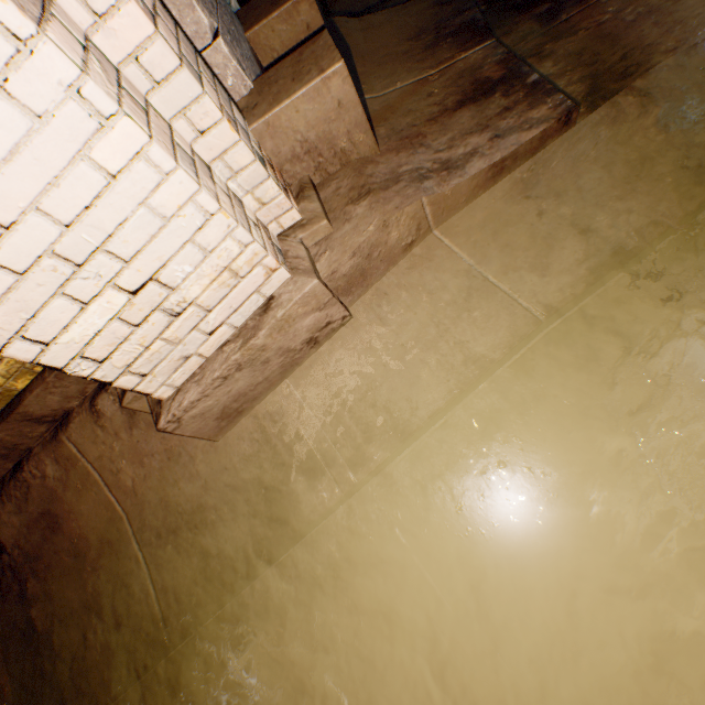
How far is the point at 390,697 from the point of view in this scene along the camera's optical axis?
1409mm

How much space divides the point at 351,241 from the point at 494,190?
81 cm

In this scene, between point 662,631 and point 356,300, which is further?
point 356,300

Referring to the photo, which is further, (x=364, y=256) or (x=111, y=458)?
(x=111, y=458)

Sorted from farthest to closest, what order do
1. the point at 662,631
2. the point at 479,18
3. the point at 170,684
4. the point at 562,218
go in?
1. the point at 479,18
2. the point at 170,684
3. the point at 562,218
4. the point at 662,631

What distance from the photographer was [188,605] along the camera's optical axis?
176 cm

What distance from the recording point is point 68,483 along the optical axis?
82.8 inches

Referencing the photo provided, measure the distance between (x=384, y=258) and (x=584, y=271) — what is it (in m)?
0.90

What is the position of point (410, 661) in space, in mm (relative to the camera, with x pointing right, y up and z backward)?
(234, -1249, -1425)

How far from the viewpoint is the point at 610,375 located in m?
1.49

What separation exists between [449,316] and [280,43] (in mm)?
1852

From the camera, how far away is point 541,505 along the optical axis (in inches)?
56.3

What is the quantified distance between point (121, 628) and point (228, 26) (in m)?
3.10

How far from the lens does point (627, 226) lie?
1550mm

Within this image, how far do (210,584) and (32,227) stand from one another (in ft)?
5.57

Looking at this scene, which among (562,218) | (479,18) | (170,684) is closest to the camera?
(562,218)

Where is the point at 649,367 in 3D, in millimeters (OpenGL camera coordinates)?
(1219, -61, -1447)

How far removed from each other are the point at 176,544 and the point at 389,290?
5.83 ft

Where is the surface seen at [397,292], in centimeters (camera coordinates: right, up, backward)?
(23, 31, -185)

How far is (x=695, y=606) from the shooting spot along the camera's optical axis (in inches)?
45.9

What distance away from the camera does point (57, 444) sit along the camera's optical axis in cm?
210

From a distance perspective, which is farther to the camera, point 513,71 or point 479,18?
point 479,18

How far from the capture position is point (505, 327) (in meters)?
1.61
